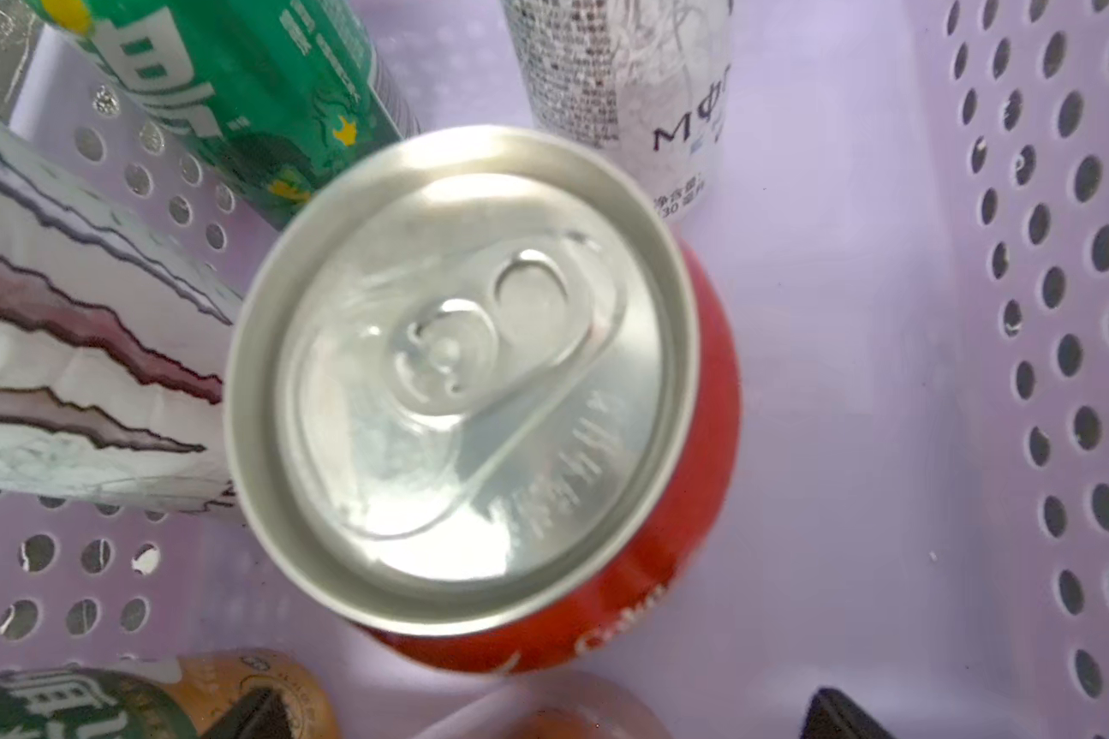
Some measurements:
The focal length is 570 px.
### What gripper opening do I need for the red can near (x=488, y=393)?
Roughly 6.3 cm.

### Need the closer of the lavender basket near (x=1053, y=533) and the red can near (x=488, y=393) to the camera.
Pretty sure it's the red can.

